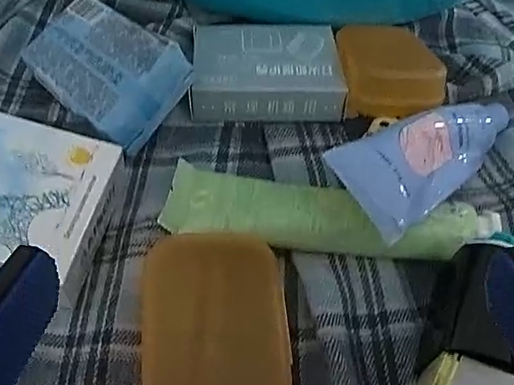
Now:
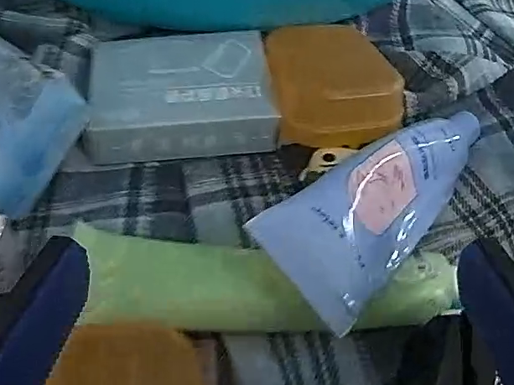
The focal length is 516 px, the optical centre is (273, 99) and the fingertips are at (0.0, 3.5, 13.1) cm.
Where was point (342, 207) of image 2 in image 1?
[395, 152]
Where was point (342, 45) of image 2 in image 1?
[399, 42]
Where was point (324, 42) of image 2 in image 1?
[384, 38]
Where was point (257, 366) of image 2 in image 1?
[318, 279]
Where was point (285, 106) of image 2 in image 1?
[351, 82]
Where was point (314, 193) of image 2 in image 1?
[372, 142]
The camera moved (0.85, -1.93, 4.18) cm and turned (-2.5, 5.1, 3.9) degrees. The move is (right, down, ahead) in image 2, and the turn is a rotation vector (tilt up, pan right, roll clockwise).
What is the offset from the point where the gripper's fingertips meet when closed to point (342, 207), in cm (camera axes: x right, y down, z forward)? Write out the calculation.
Same point in image 1: (395, 152)
Lens distortion: small
With the camera's turn undone = (395, 152) rotated by (2.5, -5.1, -3.9) degrees = (350, 122)
Disparity in y = 122 - 207 = -85 px
Pixels from centre = 122 - 99 = 23 px
Depth = (focal length * move down - pixels from centre * move ahead) / disparity = (516 * (-1.93) - 23 * 4.18) / (-85) = (-995.88 - 96.14) / (-85) = -1092.02 / (-85) = 12.8 cm
Right of the camera = (x - centre x) * depth / focal length = (342 - 273) * 12.8 / 516 = 1.7 cm
Down from the camera = (y - centre y) * depth / focal length = (207 - 99) * 12.8 / 516 = 2.7 cm
From the fingertips = (right, down, depth) - fingertips = (1.7, 2.7, 12.8) - (0.0, 3.5, 13.1) = (1.7, -0.8, -0.3) cm
If I closed now, would that point be between the fingertips? yes
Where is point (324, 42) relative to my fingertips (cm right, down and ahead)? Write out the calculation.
Same point in image 1: (384, 38)
Lens distortion: small
With the camera's turn undone = (384, 38) rotated by (2.5, -5.1, -3.9) degrees = (332, 10)
Disparity in y = 10 - 42 = -32 px
Pixels from centre = 10 - 99 = -89 px
Depth = (focal length * move down - pixels from centre * move ahead) / disparity = (516 * (-1.93) - (-89) * 4.18) / (-32) = (-995.88 - (-372.02)) / (-32) = -623.86 / (-32) = 19.5 cm
Right of the camera = (x - centre x) * depth / focal length = (324 - 273) * 19.5 / 516 = 1.9 cm
Down from the camera = (y - centre y) * depth / focal length = (42 - 99) * 19.5 / 516 = -2.2 cm
From the fingertips = (right, down, depth) - fingertips = (1.9, -2.2, 19.5) - (0.0, 3.5, 13.1) = (1.9, -5.7, 6.4) cm
If I closed now, would that point be between the fingertips? no
